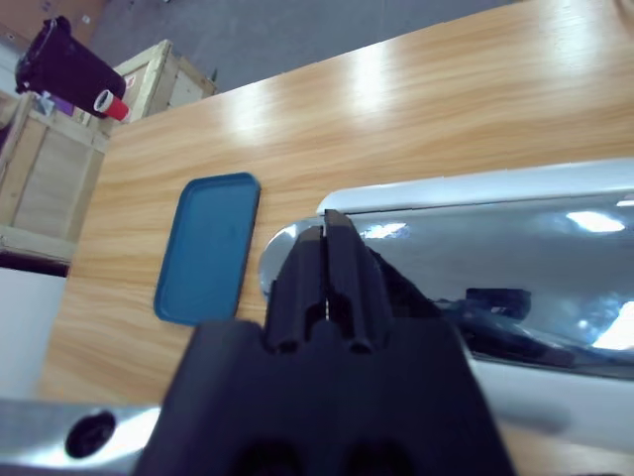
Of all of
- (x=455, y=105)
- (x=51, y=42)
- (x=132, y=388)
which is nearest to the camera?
(x=455, y=105)

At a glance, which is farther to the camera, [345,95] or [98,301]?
[98,301]

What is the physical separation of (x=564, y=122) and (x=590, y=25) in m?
0.11

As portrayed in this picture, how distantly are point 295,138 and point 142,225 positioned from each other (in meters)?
0.35

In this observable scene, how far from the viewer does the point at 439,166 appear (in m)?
0.32

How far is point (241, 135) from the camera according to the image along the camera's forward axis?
482 millimetres

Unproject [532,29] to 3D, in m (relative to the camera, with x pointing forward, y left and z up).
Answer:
(0.301, -0.218, 0.235)

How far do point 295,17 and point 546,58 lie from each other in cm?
183.3

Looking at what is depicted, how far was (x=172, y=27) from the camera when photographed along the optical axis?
7.787 feet

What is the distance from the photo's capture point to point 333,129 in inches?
15.60

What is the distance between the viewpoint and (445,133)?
0.32 metres

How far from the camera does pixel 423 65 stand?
0.35 metres

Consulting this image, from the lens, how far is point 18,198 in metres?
0.73

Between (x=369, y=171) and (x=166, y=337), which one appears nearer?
(x=369, y=171)

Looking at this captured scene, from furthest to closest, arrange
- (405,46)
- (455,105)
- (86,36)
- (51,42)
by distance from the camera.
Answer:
1. (86,36)
2. (51,42)
3. (405,46)
4. (455,105)

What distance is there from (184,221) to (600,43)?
0.57m

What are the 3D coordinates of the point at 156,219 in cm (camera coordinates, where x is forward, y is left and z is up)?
(54.2, 31.3, 6.0)

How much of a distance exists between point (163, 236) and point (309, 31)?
5.235 ft

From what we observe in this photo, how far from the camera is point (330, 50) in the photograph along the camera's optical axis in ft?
4.84

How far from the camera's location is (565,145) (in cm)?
26.7

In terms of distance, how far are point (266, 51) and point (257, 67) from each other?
113 mm

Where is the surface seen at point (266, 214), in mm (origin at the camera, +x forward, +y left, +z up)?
(419, 83, 54)

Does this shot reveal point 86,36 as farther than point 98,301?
Yes
